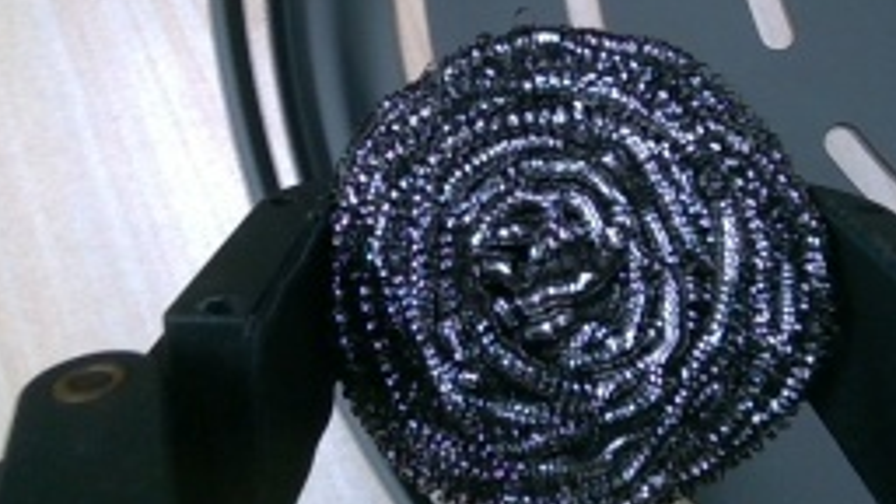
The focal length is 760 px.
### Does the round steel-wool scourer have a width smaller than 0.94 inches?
No

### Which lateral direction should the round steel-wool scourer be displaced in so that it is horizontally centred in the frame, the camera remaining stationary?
Left

